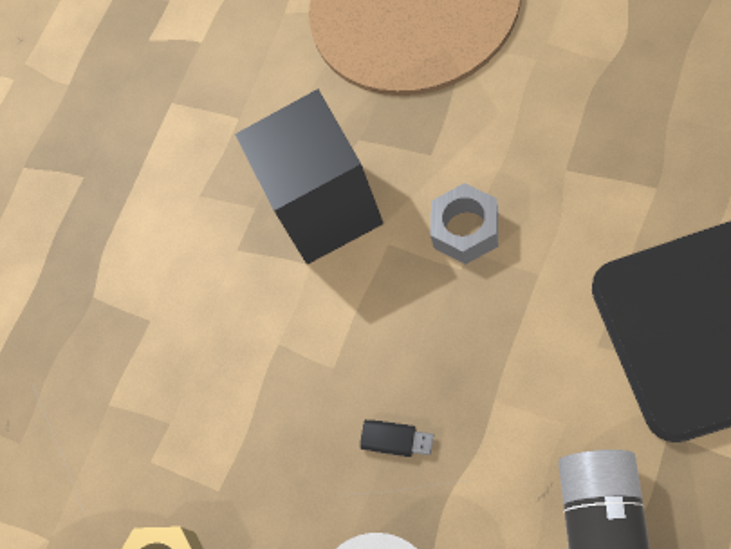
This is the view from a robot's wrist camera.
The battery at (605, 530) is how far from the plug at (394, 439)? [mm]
Roughly 83 mm.

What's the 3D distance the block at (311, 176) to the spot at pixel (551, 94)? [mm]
About 118 mm.

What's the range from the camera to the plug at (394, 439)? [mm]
Maybe 358 mm.

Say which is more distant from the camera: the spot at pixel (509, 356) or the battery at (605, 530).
It would be the spot at pixel (509, 356).

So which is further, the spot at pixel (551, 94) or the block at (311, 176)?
The spot at pixel (551, 94) lies farther out.

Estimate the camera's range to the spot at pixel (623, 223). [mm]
381 mm, roughly.

